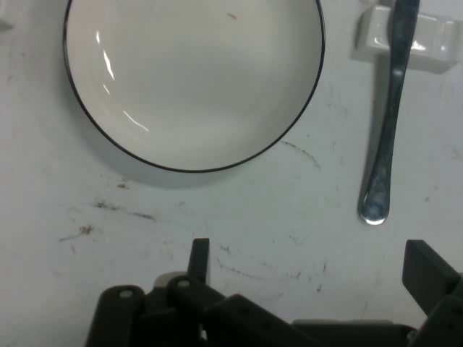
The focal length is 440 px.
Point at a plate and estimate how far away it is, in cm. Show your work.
Position in the image: (193, 84)
Edge pixels: (72, 86), (315, 86)
Apparent size = 315 − 72 = 243 px
Physical size ≈ 16.7 cm
Distance = focal length × physical size / apparent size = 440 × 16.7 / 243 = 30.2 cm
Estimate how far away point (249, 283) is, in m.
0.337
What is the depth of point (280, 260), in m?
0.337
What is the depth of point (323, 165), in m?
0.334
